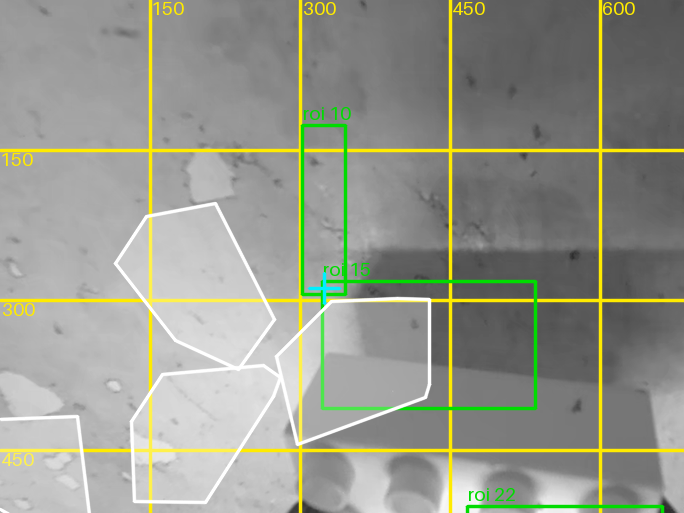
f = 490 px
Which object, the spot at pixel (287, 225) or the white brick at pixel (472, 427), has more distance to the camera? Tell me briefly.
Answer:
The spot at pixel (287, 225), I'd say.
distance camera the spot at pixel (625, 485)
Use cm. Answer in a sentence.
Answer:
It's 7 cm away.
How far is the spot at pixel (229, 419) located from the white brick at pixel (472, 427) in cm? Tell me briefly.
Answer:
Roughly 8 cm in a straight line.
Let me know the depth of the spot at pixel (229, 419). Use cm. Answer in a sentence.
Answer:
The spot at pixel (229, 419) sits about 15 cm away.
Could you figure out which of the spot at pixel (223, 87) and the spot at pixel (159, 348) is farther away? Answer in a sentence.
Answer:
I'd go with the spot at pixel (159, 348).
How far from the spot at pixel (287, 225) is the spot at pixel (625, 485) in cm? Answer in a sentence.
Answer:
The distance is about 8 cm.
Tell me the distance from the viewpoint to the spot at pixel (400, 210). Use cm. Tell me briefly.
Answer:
9 cm.
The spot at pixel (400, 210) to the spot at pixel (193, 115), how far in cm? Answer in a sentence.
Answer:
They're about 4 cm apart.
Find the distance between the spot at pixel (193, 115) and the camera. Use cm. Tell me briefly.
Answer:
Depth: 10 cm.
